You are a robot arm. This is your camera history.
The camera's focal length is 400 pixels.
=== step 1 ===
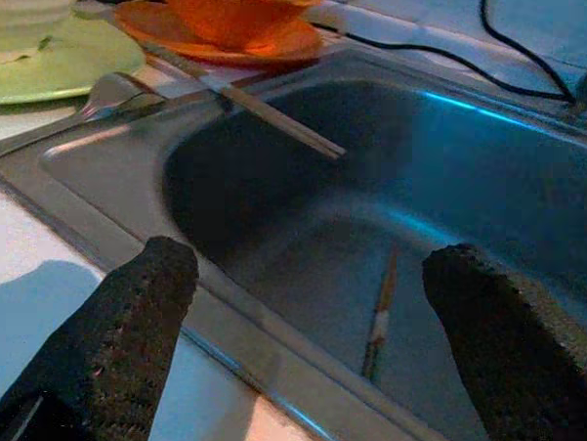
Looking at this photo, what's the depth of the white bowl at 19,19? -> roughly 260 mm
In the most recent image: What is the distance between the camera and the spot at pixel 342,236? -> roughly 463 mm
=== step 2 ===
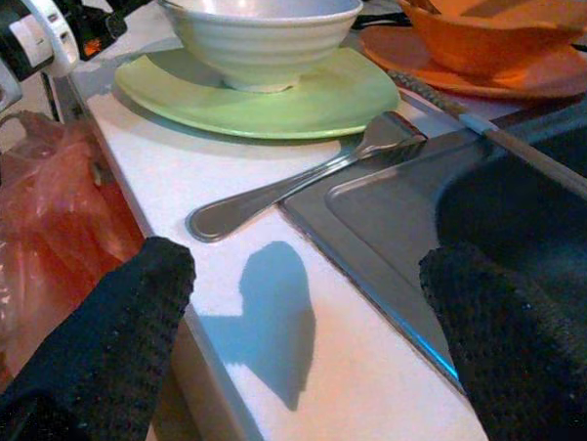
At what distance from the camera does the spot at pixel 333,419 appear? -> roughly 131 mm
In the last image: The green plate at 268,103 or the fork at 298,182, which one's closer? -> the fork
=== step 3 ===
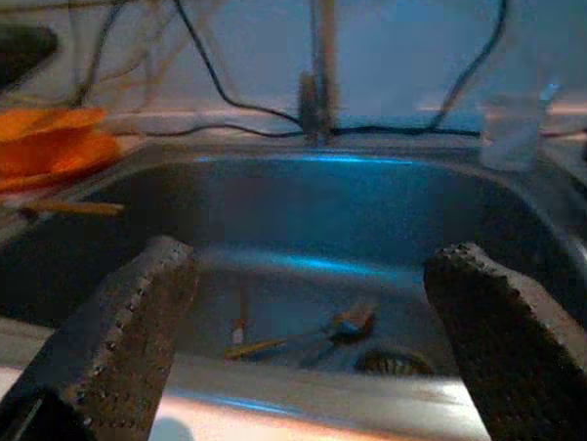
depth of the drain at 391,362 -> roughly 431 mm
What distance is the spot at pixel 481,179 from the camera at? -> roughly 419 mm
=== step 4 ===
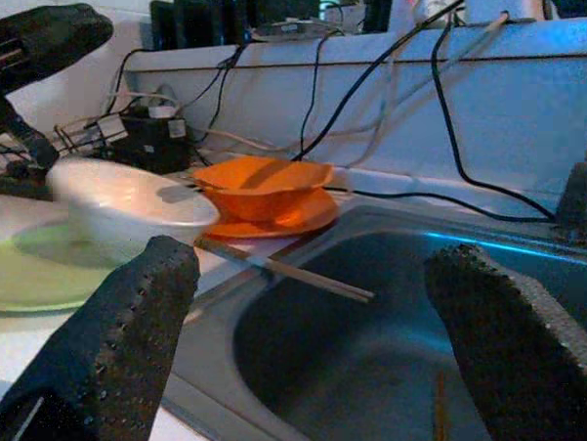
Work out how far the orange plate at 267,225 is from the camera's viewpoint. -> roughly 499 mm
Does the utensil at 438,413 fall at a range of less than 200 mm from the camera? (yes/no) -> no
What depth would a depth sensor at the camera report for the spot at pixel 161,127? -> roughly 751 mm
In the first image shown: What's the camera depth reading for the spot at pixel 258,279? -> roughly 394 mm
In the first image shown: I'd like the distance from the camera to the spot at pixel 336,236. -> roughly 462 mm
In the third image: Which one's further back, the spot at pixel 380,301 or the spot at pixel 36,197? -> the spot at pixel 380,301
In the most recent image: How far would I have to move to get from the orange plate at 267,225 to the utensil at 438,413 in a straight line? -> roughly 293 mm
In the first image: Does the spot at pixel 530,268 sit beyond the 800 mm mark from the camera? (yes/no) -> no
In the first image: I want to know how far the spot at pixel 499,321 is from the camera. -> roughly 76 mm
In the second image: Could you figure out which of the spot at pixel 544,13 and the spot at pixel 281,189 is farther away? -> the spot at pixel 544,13
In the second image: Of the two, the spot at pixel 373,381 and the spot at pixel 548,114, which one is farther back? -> the spot at pixel 548,114
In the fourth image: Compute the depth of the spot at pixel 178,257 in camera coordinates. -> roughly 90 mm
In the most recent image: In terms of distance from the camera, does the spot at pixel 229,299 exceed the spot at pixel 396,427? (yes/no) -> no
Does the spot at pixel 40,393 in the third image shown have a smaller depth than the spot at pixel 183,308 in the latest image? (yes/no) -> yes
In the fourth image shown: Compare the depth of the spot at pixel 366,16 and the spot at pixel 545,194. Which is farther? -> the spot at pixel 366,16
